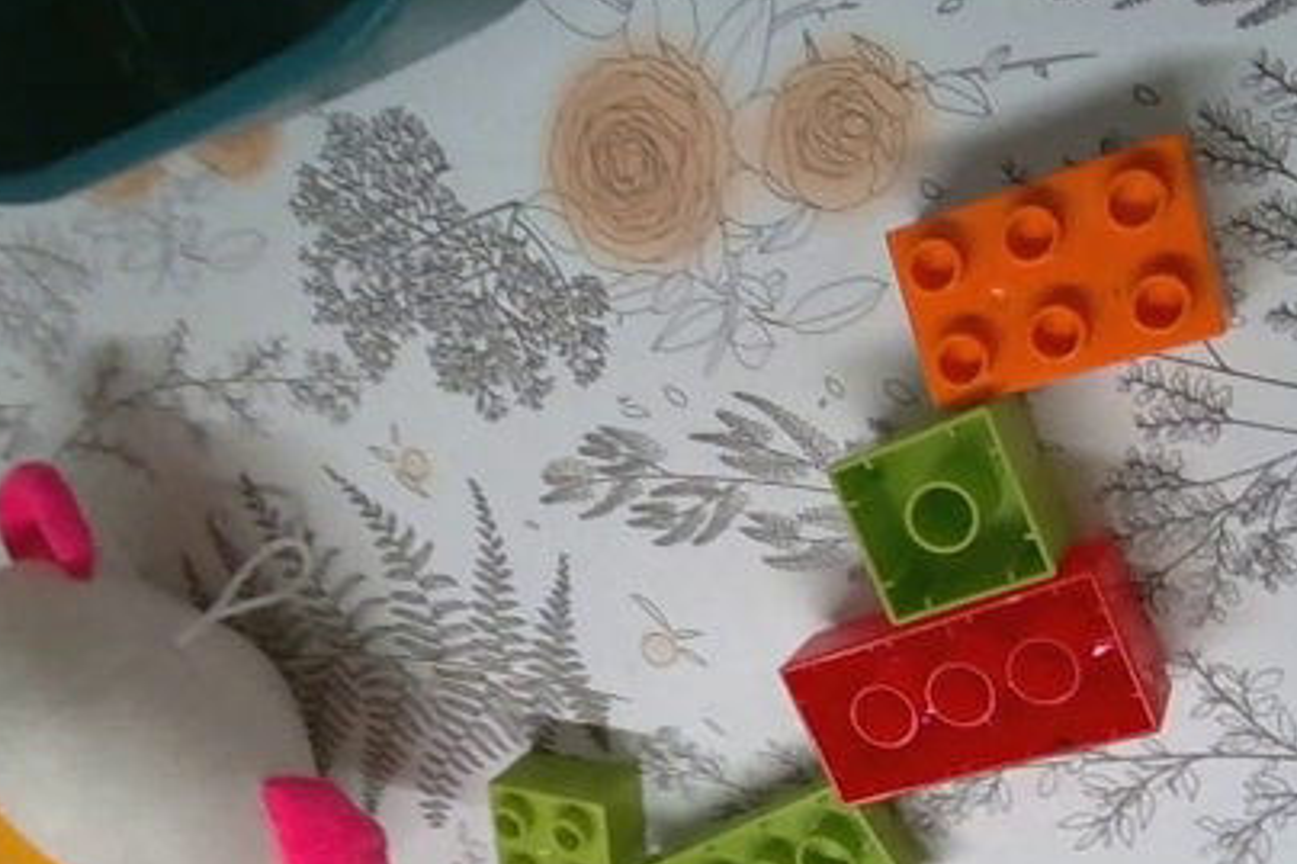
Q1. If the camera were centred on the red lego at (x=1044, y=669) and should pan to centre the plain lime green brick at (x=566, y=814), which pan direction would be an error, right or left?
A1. right

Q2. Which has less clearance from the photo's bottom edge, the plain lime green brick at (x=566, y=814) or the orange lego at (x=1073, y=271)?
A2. the plain lime green brick

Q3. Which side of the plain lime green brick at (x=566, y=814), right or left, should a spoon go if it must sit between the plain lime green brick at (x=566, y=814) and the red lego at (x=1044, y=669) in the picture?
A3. right

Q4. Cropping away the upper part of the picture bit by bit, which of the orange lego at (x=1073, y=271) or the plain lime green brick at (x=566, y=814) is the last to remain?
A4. the plain lime green brick

